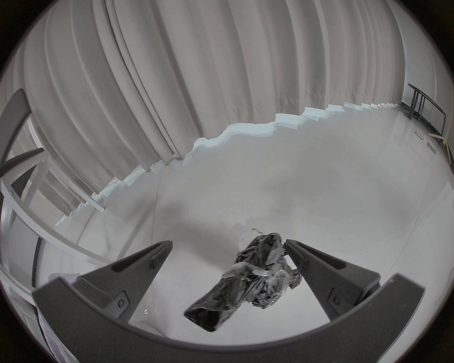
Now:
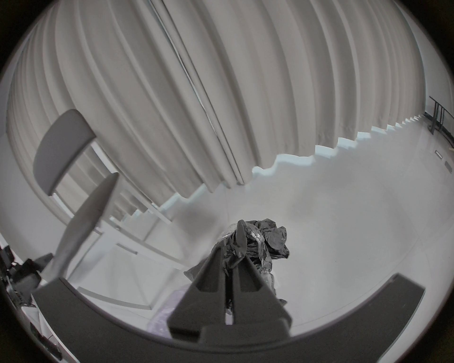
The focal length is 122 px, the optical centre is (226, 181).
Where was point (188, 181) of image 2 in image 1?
[122, 160]
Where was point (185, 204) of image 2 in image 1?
[122, 188]
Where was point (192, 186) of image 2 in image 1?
[126, 165]
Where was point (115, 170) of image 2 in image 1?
[43, 147]
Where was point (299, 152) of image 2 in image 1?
[254, 116]
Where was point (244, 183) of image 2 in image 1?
[181, 157]
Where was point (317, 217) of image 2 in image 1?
[276, 193]
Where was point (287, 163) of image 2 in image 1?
[240, 134]
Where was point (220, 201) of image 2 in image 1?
[154, 181]
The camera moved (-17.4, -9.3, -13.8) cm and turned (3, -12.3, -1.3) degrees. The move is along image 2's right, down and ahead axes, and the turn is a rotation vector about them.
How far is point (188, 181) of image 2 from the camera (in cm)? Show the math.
In image 1: (122, 160)
Lens distortion: too large to triangulate
Estimated depth ≈ 75.4 cm
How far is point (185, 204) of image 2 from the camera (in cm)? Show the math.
In image 1: (122, 188)
Lens distortion: too large to triangulate
Estimated depth ≈ 77.6 cm
